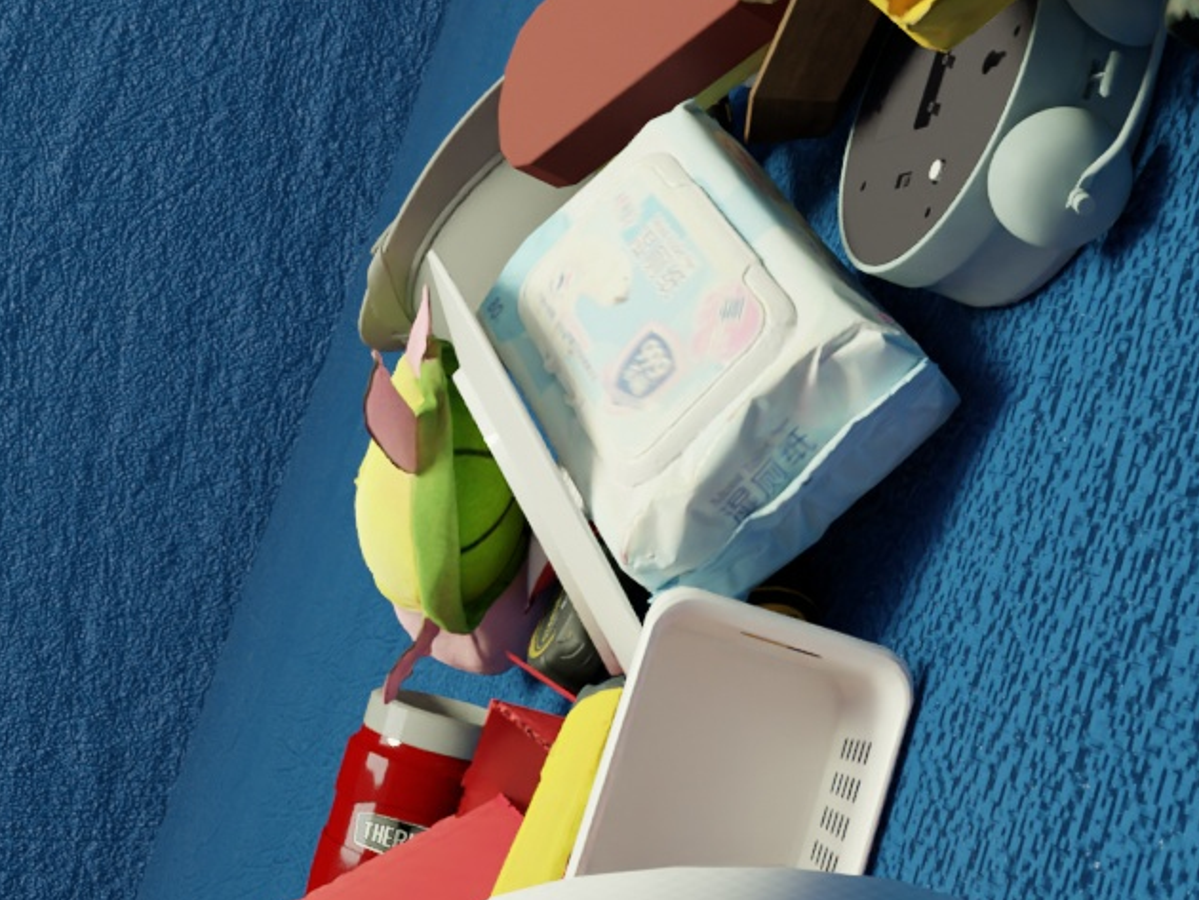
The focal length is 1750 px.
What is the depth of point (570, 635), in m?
0.752
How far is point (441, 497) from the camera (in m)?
0.785
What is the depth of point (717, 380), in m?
0.549
